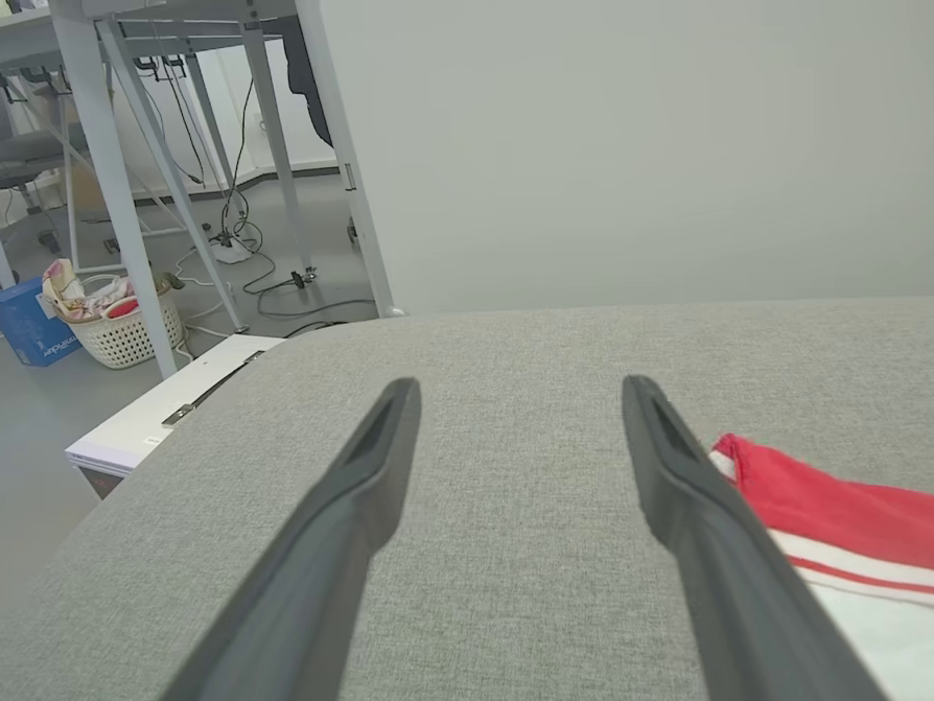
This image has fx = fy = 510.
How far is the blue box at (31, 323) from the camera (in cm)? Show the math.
True span ~ 21.7 cm
Opposite edges: (10, 287), (54, 361)
Span in the image = sqrt((54 - 10)**2 + (361 - 287)**2) = 86 px
Depth = focal length * true span / span in the image = 510 * 21.7 / 86 = 128.7 cm
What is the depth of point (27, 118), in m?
1.92
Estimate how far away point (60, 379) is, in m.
1.34
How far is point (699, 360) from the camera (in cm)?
35.2
